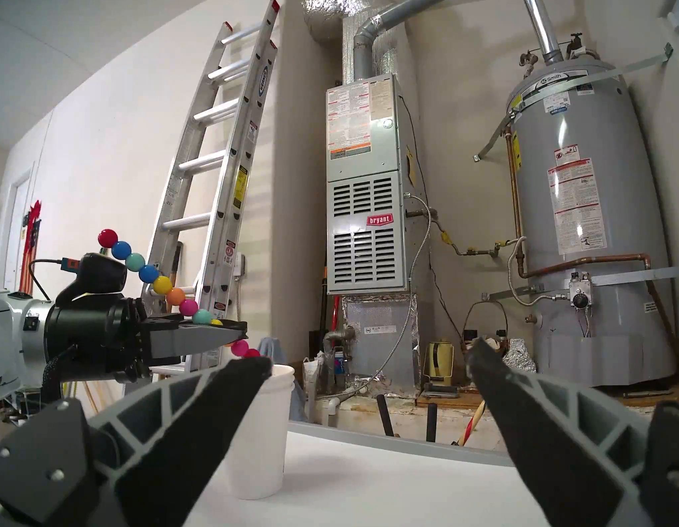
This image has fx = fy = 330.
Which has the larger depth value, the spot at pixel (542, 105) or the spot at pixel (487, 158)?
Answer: The spot at pixel (487, 158)
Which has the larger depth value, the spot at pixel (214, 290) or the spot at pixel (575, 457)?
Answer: The spot at pixel (214, 290)
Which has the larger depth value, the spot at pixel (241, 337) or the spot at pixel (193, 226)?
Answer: The spot at pixel (193, 226)
